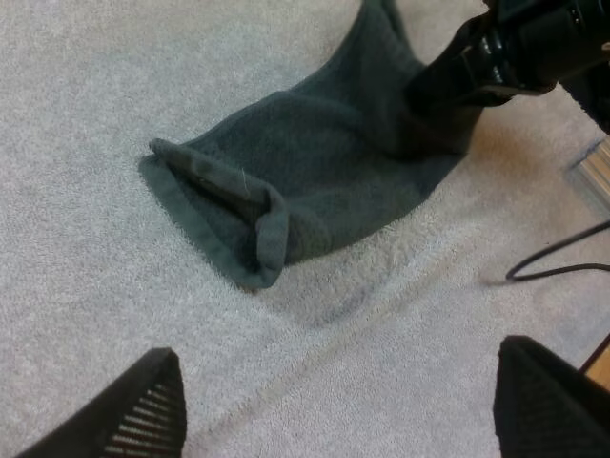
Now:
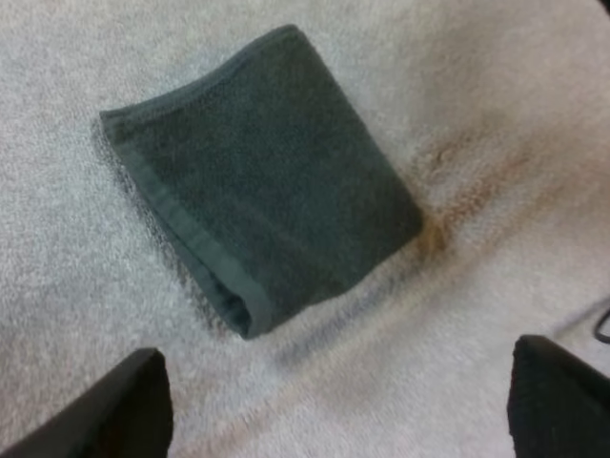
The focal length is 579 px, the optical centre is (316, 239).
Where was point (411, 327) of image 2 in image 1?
[382, 331]
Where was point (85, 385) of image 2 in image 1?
[106, 381]
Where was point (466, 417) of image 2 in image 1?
[435, 406]
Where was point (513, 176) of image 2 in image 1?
[465, 205]
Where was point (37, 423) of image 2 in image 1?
[67, 413]
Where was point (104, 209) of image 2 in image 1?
[119, 241]
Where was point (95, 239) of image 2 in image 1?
[113, 264]
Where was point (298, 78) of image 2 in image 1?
[276, 134]
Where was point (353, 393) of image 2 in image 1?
[333, 386]
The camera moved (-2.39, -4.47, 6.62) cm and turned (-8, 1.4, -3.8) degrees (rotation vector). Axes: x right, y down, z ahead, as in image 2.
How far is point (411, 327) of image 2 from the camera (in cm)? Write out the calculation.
Same point in image 1: (382, 331)
Lens distortion: small
Without the rotation = (382, 331) rotated by (8, -1.4, 3.8) degrees = (363, 253)
Disparity in y = 253 - 327 = -74 px
Pixels from centre = 253 - 239 = 14 px
Depth = (focal length × move down - pixels from centre × move ahead) / disparity = (579 × (-4.47) - 14 × 6.62) / (-74) = (-2588.13 - 92.68) / (-74) = -2680.81 / (-74) = 36.2 cm
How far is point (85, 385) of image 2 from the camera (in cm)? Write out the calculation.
Same point in image 1: (106, 381)
Lens distortion: small
Without the rotation = (106, 381) rotated by (8, -1.4, 3.8) degrees = (89, 284)
Disparity in y = 284 - 385 = -101 px
Pixels from centre = 284 - 239 = 45 px
Depth = (focal length × move down - pixels from centre × move ahead) / disparity = (579 × (-4.47) - 45 × 6.62) / (-101) = (-2588.13 - 297.9) / (-101) = -2886.03 / (-101) = 28.6 cm
